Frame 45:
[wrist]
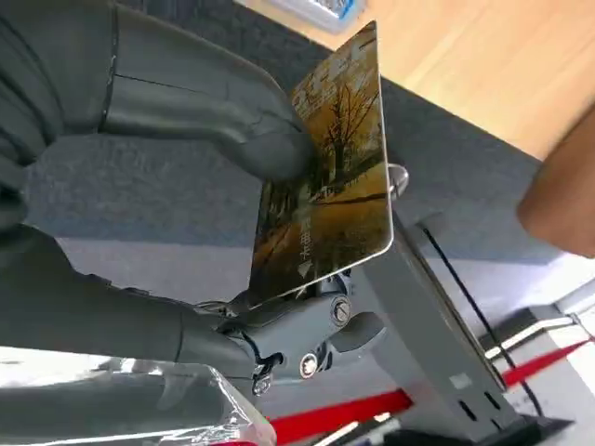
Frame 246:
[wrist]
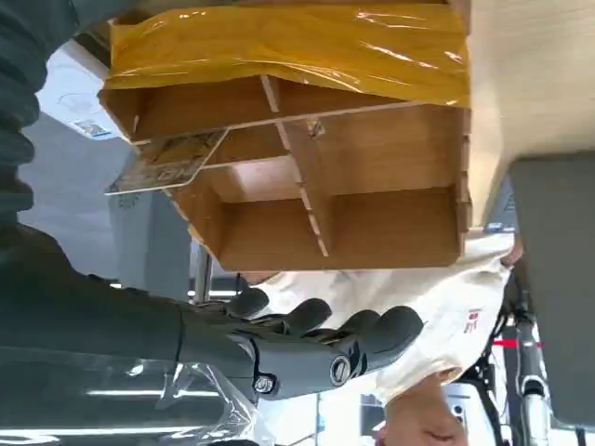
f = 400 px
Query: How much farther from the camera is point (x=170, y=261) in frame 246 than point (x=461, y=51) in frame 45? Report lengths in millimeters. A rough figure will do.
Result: 926
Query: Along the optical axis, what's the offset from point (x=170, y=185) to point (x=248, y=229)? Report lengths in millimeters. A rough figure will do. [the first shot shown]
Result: 320
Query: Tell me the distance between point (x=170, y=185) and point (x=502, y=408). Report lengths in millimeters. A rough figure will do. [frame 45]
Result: 1084
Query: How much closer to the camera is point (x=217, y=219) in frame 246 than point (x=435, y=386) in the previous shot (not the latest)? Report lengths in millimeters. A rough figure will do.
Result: 531
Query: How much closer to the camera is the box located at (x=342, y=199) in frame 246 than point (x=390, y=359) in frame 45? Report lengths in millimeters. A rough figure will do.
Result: 668
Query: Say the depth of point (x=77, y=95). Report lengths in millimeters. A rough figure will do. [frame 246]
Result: 287
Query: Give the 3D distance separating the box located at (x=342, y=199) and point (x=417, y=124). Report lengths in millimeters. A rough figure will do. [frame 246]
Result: 86
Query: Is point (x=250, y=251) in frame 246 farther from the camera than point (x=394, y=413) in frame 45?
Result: nope
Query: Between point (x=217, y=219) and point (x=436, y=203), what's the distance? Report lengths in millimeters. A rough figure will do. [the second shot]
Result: 174
